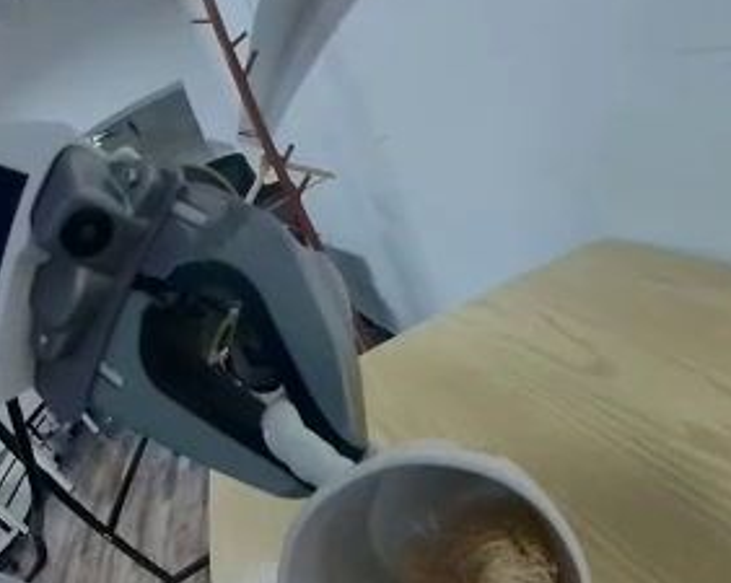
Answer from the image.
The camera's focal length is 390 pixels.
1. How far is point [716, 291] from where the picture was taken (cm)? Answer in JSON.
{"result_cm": 30.2}
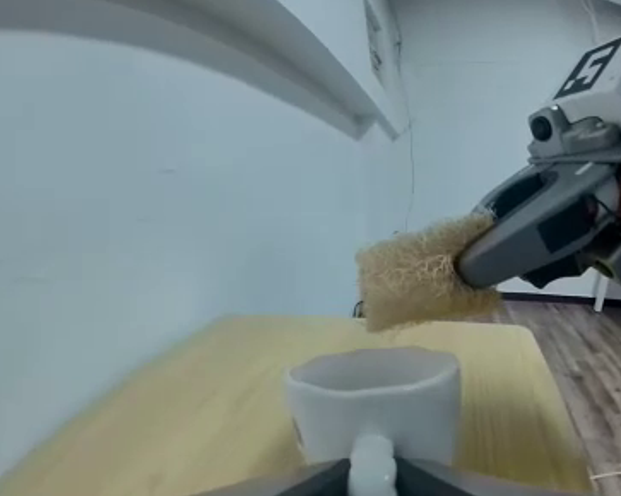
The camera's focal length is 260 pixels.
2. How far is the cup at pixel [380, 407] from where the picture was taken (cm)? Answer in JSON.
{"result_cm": 9.5}
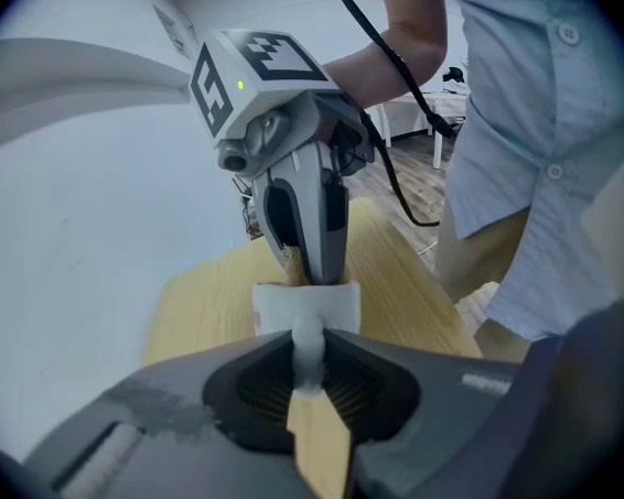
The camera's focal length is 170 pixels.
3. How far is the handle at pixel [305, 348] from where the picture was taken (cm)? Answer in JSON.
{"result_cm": 9.2}
